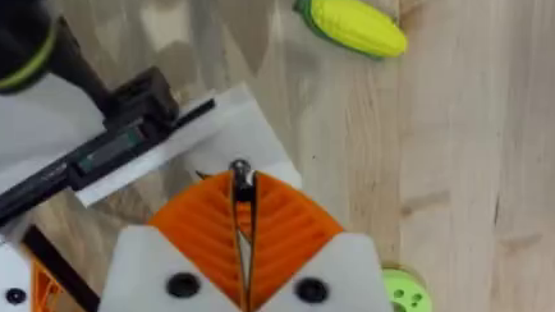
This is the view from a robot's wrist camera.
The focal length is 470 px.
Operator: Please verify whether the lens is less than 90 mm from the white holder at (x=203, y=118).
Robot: no
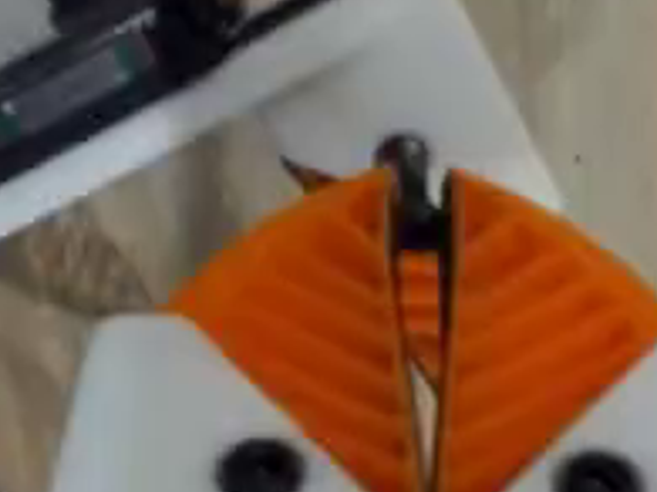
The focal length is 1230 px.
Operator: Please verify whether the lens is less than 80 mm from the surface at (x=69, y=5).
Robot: no
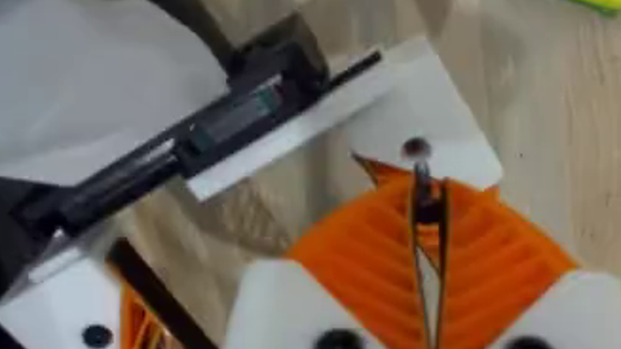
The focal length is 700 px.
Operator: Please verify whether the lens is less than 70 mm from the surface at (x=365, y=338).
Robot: no
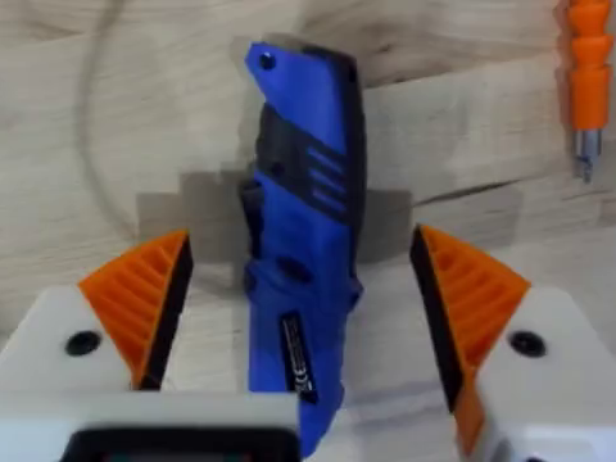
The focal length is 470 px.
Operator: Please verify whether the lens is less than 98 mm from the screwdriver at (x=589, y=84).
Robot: no
